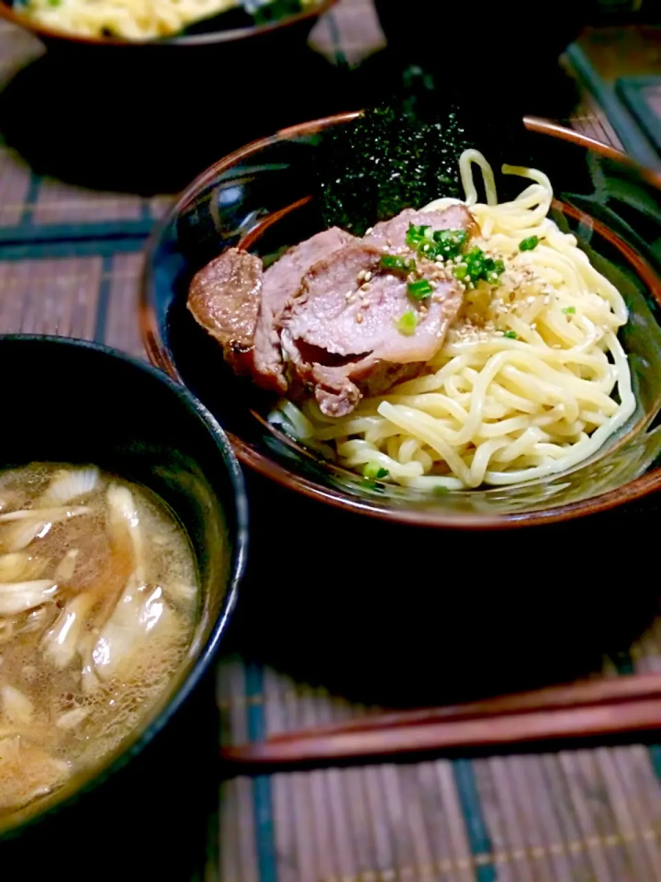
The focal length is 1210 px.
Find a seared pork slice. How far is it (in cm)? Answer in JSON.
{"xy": [362, 325], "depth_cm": 46.5}
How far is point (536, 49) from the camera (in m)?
0.61
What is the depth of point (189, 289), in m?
0.47
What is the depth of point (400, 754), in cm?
39.7
